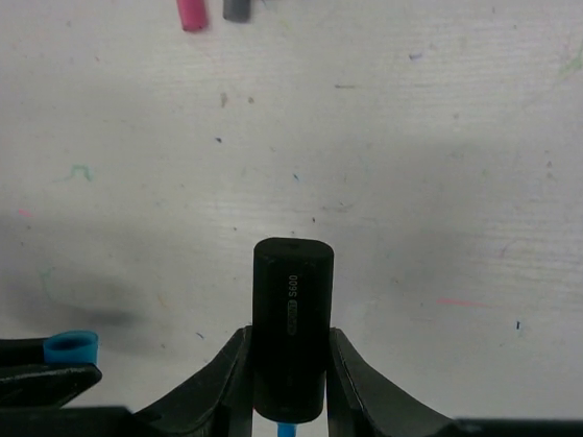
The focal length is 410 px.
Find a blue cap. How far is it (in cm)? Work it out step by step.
Position in the image: (73, 346)
Opposite edges: (70, 331), (70, 363)
Size in pixels = 363 − 331 = 32 px
Real size ≈ 1.8 cm
Depth = focal length × real size / size in pixels = 410 × 1.8 / 32 = 23.1 cm
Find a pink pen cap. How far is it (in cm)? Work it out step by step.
Position in the image: (198, 18)
Opposite edges: (179, 15), (207, 15)
Size in pixels = 207 − 179 = 28 px
Real size ≈ 1.3 cm
Depth = focal length × real size / size in pixels = 410 × 1.3 / 28 = 19.0 cm
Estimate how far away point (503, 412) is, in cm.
21.5
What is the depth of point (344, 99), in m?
0.19
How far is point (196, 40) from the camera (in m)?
0.20
